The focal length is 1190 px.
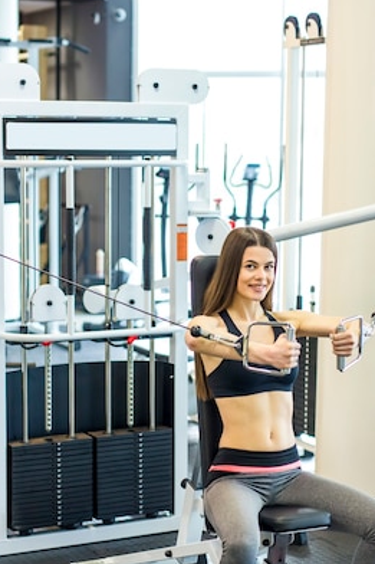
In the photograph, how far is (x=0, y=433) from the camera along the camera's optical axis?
3.87 metres

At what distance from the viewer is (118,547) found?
407cm

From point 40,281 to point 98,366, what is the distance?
4850 millimetres

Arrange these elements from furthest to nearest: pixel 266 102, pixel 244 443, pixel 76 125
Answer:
1. pixel 266 102
2. pixel 76 125
3. pixel 244 443

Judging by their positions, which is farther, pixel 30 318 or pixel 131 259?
pixel 131 259

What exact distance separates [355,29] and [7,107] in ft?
4.22

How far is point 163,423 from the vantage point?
163 inches

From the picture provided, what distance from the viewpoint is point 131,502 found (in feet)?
13.2

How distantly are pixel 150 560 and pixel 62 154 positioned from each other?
52.1 inches

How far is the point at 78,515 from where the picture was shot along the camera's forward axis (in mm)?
3954

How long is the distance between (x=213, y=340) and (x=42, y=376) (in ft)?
4.14

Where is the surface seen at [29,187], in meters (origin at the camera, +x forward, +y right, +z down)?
(4.45, -0.59, -0.35)

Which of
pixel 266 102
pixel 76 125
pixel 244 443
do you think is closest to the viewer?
pixel 244 443

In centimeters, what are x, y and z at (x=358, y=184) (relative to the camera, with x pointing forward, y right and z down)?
(421, 61, -34)

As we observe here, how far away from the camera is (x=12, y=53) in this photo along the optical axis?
797 centimetres

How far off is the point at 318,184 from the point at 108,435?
340cm

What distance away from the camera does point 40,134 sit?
3.80 metres

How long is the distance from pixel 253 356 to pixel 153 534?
1.54 metres

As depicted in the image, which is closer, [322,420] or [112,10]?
[322,420]

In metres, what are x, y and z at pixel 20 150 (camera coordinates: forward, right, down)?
(3.79, -0.53, -0.42)

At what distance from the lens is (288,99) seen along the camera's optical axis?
192 inches

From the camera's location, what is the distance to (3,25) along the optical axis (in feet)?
25.8

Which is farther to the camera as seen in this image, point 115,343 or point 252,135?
point 252,135
